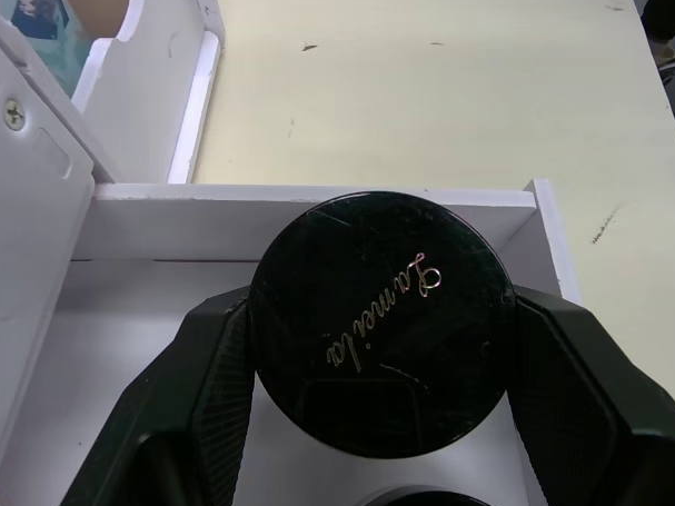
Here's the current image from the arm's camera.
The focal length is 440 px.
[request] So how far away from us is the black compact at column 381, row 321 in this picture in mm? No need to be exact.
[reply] 78
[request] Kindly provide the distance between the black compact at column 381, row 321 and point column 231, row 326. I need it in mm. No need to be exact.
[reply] 26
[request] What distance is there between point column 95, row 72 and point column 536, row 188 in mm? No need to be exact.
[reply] 123
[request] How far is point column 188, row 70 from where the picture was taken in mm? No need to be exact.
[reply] 177
